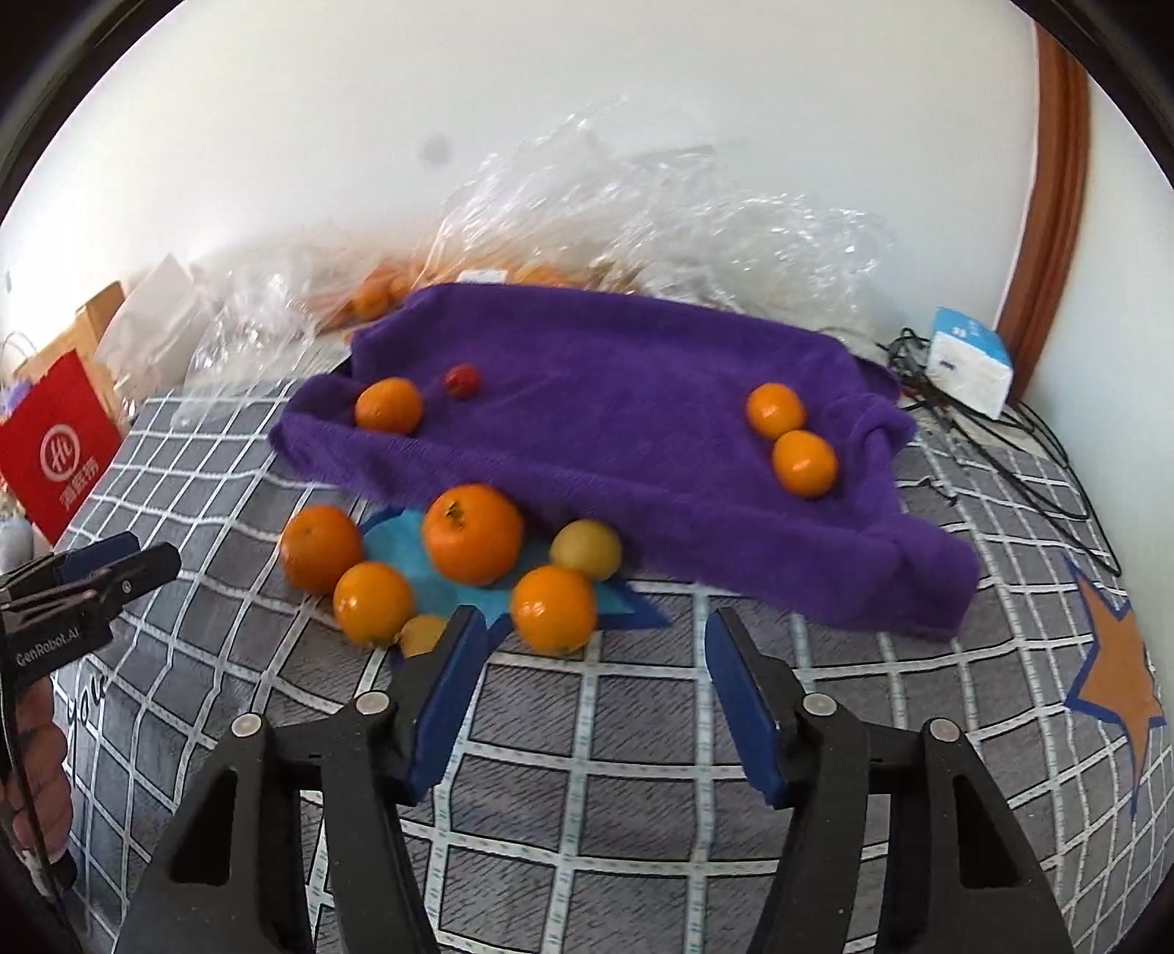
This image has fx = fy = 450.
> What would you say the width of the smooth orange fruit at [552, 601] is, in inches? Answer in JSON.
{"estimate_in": 1.2}
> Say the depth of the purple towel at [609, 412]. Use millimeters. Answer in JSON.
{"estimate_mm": 261}
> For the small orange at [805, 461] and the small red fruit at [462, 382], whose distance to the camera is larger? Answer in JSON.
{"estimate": "small red fruit"}
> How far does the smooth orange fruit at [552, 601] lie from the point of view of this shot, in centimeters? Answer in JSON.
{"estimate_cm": 15.4}
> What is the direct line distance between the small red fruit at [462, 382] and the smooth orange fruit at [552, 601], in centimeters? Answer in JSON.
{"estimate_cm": 16.3}
